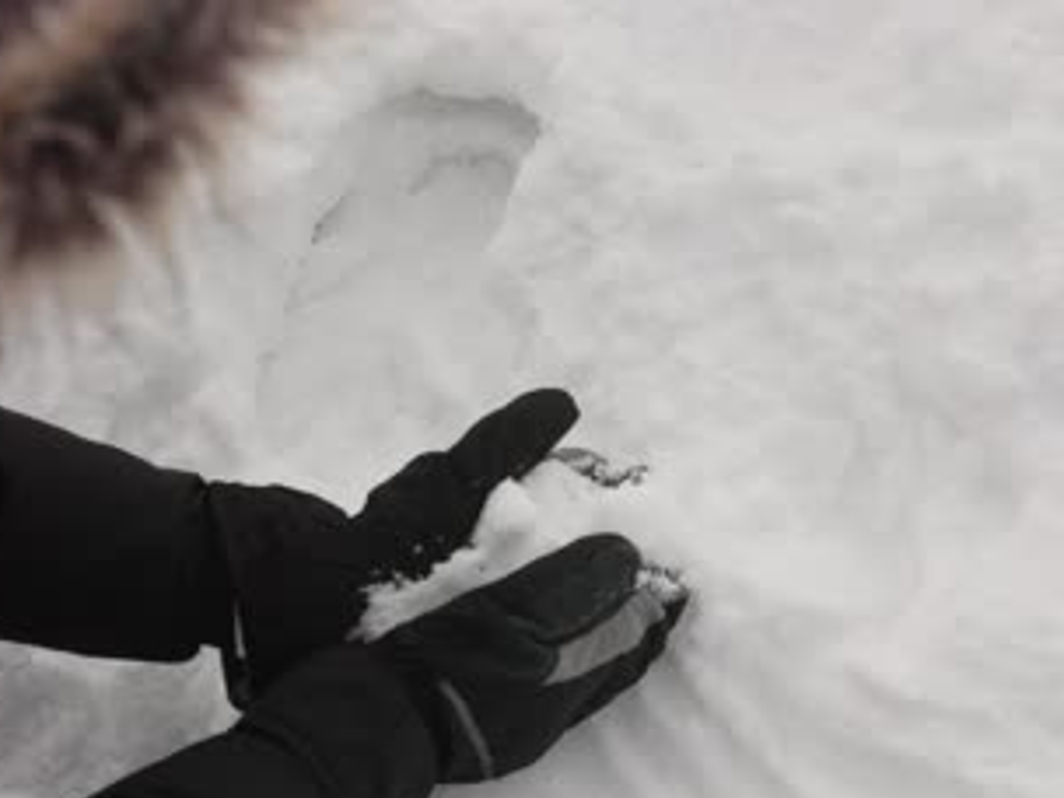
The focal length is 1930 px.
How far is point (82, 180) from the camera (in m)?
0.818
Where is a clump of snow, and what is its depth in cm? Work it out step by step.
Pixel: (519, 544)
Edges: (358, 628), (645, 498)
Size in pixels = sqrt((645 - 358)^2 + (628 - 498)^2) = 315 px
True size ≈ 20.5 cm
Depth = focal length * true size / size in pixels = 1930 * 20.5 / 315 = 125.6 cm
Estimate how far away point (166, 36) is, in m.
0.809
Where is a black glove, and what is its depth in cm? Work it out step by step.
Pixel: (470, 684)
Edges: (309, 768), (673, 579)
Size in pixels = sqrt((673 - 309)^2 + (768 - 579)^2) = 410 px
True size ≈ 24.4 cm
Depth = focal length * true size / size in pixels = 1930 * 24.4 / 410 = 114.9 cm
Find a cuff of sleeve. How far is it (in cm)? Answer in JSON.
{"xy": [355, 743], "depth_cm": 109.6}
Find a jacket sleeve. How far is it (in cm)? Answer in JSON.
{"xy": [57, 540], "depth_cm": 111.1}
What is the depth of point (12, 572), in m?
1.106
